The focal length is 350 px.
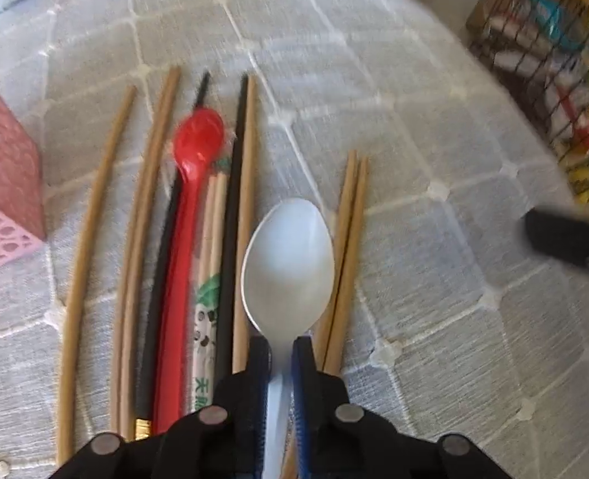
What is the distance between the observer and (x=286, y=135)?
191mm

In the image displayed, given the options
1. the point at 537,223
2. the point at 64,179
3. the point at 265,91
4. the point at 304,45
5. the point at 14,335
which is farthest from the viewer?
the point at 304,45

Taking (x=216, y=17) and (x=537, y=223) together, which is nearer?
(x=537, y=223)

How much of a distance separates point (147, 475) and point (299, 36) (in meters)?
0.263

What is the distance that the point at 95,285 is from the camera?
0.146 meters

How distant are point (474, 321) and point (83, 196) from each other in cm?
22.1

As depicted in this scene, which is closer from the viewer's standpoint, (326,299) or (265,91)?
(326,299)

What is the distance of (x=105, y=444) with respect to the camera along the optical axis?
0.057 m

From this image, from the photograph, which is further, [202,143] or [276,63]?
[276,63]

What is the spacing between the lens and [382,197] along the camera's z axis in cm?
18.5

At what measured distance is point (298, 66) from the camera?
0.695 feet

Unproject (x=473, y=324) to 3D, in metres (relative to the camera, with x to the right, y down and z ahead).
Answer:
(0.097, 0.044, 0.166)

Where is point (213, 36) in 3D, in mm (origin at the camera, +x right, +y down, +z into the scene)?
(-56, -146, 213)

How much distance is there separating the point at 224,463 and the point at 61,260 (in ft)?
0.459

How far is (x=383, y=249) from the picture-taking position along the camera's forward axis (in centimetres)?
17.4

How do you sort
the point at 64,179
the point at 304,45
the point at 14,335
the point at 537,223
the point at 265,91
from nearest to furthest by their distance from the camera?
the point at 537,223
the point at 14,335
the point at 64,179
the point at 265,91
the point at 304,45

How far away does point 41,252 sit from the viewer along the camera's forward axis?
0.147m

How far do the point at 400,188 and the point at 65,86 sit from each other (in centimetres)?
22.8

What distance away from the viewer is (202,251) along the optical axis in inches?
6.17

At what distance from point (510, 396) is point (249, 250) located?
0.533 feet

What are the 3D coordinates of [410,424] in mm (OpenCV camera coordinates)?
(57, 88, 144)

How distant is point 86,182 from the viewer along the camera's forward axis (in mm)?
163

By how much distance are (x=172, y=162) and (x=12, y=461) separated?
18.7 centimetres
